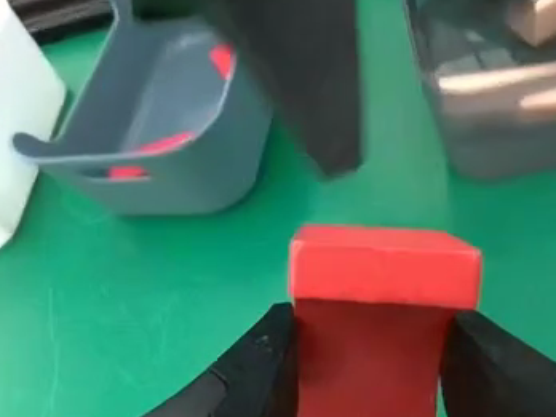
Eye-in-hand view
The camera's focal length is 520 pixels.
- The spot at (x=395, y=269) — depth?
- 3.0 inches.
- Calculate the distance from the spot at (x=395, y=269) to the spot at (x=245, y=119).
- 9.0 inches.
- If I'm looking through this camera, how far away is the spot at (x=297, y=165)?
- 13.6 inches.
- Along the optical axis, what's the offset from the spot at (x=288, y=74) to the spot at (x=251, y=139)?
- 7.4 inches.
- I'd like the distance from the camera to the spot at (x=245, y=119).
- 11.7 inches.
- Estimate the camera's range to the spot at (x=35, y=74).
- 16.8 inches.
